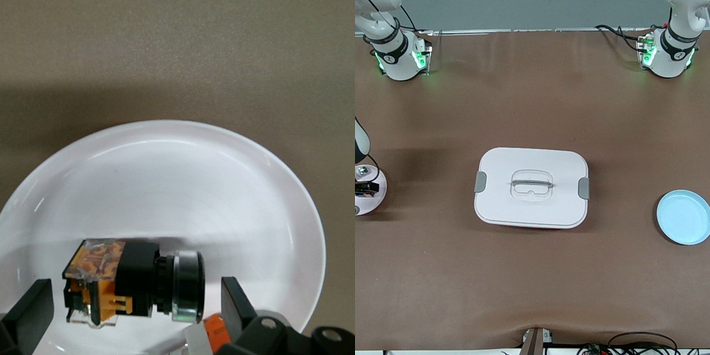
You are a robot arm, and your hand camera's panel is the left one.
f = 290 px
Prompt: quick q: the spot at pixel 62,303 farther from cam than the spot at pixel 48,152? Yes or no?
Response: Yes

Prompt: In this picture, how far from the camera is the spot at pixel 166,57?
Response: Roughly 5.5 inches from the viewpoint.

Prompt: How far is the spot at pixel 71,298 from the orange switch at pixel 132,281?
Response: Best guess: 1.2 inches.

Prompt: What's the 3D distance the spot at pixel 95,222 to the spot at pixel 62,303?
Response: 2.2 inches

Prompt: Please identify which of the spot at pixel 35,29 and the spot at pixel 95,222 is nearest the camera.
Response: The spot at pixel 35,29 is in front.

